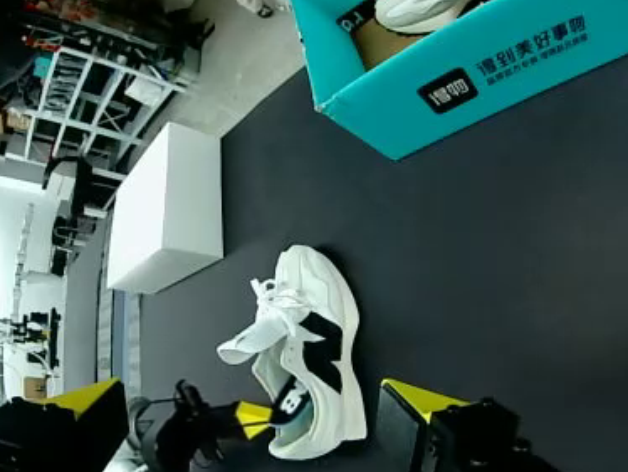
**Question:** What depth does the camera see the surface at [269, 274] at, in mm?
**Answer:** roughly 597 millimeters

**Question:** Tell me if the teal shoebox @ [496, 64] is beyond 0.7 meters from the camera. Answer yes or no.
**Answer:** no

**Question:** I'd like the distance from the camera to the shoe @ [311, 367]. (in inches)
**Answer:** roughly 15 inches

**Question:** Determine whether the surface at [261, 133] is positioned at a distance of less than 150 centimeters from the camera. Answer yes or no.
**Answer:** yes

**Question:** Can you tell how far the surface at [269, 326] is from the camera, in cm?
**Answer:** roughly 40 centimeters

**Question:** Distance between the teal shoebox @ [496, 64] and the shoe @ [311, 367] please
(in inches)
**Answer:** roughly 15 inches

